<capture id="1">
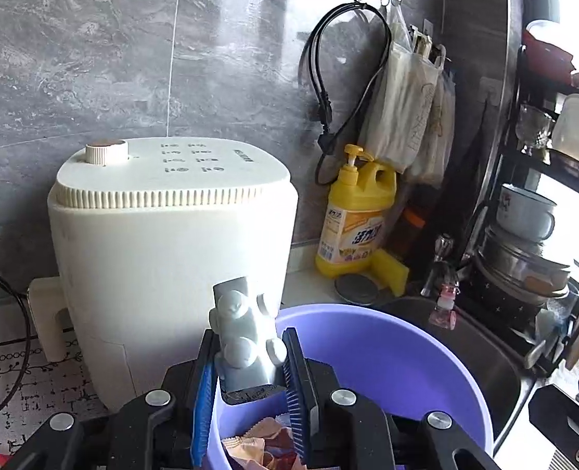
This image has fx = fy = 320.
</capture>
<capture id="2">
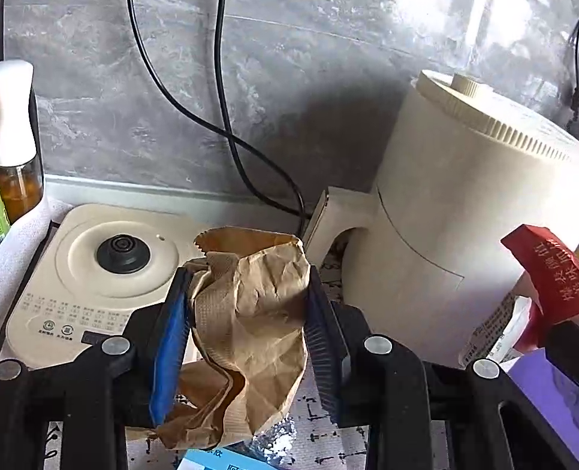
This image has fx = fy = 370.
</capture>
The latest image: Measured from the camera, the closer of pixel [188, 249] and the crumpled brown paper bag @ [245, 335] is the crumpled brown paper bag @ [245, 335].
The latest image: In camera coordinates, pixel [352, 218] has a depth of thirty-five centimetres.
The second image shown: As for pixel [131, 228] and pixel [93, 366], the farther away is pixel [131, 228].
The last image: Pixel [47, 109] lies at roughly thirty-three centimetres from the camera.
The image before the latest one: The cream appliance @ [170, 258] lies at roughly nineteen centimetres from the camera.
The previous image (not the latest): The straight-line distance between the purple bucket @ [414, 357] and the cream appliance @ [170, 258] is twenty centimetres.
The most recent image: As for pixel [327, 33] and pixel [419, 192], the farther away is pixel [327, 33].
